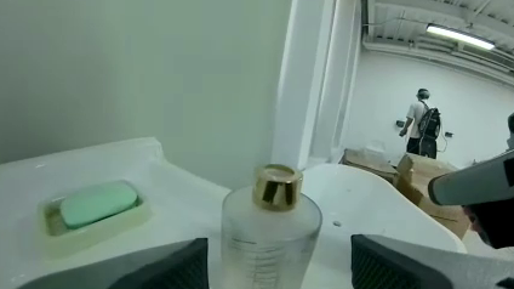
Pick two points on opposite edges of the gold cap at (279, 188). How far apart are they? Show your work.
Actual size ≈ 2.6 cm
Edge pixels: (254, 183), (299, 192)
Size in the image = √((299 - 254)² + (192 - 183)²) = 46 px
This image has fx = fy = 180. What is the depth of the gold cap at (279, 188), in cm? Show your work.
Distance from the camera = focal length · actual size / size in the image = 180 · 2.6 / 46 = 10.2 cm
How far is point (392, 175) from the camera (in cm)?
146.1
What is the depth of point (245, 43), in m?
0.650
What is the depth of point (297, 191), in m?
0.105
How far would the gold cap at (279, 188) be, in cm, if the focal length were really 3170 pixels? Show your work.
Distance from the camera = focal length · actual size / size in the image = 3170 · 2.6 / 46 = 179.2 cm
